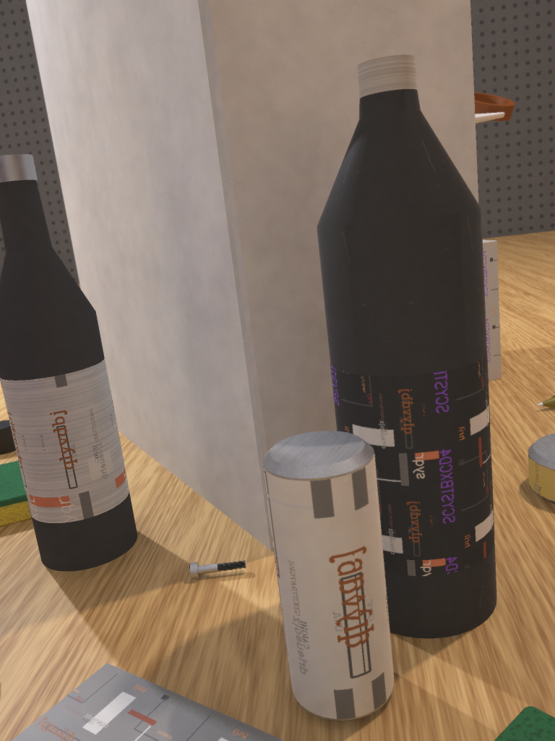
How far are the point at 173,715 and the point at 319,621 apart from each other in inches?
3.26

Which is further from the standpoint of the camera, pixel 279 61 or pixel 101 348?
pixel 101 348

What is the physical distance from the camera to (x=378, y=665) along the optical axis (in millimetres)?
313

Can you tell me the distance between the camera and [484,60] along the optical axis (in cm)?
280.6

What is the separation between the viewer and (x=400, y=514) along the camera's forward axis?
0.353m

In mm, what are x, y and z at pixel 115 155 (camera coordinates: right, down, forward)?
(-146, -195, 588)

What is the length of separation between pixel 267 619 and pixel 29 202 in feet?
1.053

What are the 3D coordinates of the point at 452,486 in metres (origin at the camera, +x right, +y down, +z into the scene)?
(0.094, 0.062, 0.347)

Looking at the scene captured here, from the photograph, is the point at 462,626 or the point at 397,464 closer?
the point at 397,464

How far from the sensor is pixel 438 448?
1.118 feet

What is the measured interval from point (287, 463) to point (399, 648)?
149 mm

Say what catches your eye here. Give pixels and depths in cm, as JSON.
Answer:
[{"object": "bolt", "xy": [214, 568], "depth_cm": 45.6}]

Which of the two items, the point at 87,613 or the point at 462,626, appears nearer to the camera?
the point at 462,626

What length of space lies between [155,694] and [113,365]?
1.599ft

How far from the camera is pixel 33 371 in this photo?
1.482 ft

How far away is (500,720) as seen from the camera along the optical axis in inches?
12.08

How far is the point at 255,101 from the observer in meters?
0.415

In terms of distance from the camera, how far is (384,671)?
317 mm
